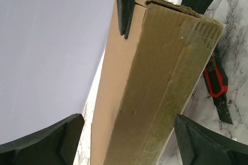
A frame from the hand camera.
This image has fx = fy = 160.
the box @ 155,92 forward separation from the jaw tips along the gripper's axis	0.009 metres.
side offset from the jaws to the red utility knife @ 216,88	Right by 0.135 metres.
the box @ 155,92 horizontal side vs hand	Right.
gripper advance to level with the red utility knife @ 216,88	0.095 metres.
